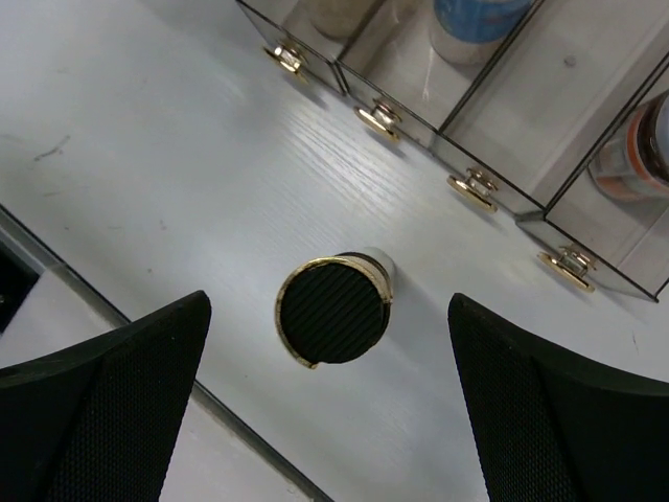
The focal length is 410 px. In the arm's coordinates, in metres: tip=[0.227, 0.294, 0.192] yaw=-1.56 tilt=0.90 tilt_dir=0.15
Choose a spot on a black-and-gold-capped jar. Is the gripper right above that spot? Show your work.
Black-and-gold-capped jar: pixel (336, 300)
Spot straight below the gripper: (328, 300)
Error right in the picture ≈ 0.003 m
Error up in the picture ≈ 0.000 m
Picture right, in the arm's axes = (cos(yaw), sin(yaw)) = (cos(-1.56), sin(-1.56)) = (0.011, -1.000)
Picture up, in the arm's axes = (-sin(yaw), cos(yaw)) = (1.000, 0.011)
Move = error right × picture right + error up × picture up = 0.003 × (0.011, -1.000) + 0.000 × (1.000, 0.011) = (0.000, -0.003) m
New position = tip + move = (0.227, 0.294) + (0.000, -0.003) = (0.227, 0.291) m
Distance to move = √(0.000² + (-0.003)²) = 0.003 m
Lined up (within 0.02 m)? 0.003 < 0.02, so yes
